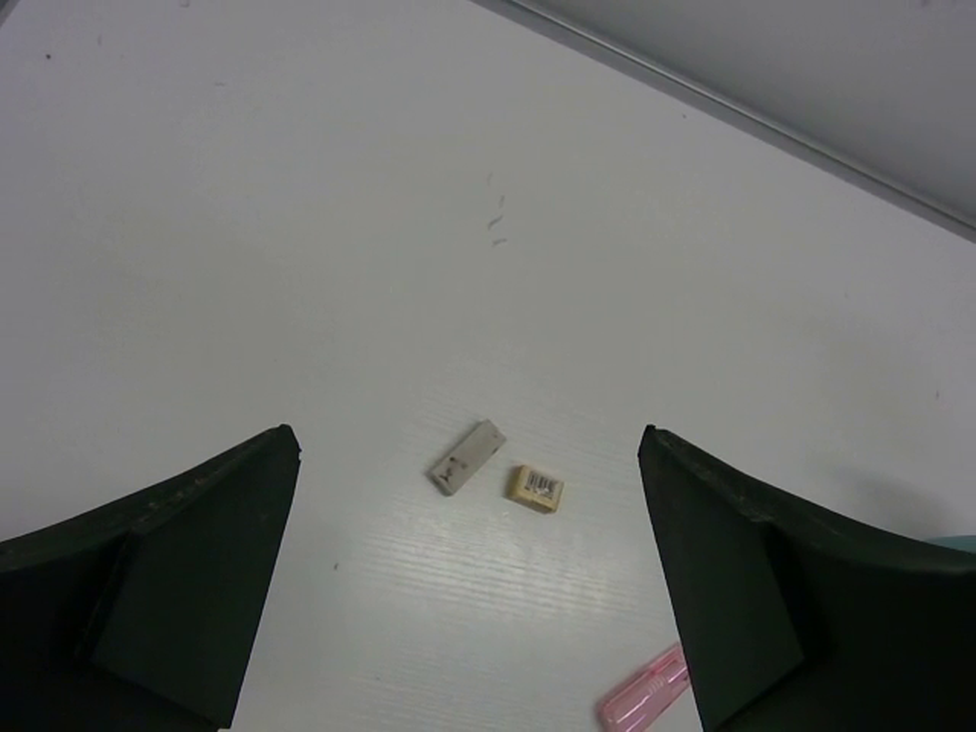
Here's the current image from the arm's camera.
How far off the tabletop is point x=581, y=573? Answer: Its height is 0.0 centimetres.
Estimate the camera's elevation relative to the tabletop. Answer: The camera is at 38.4 centimetres.
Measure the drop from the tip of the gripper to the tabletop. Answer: The drop is 24.3 centimetres.
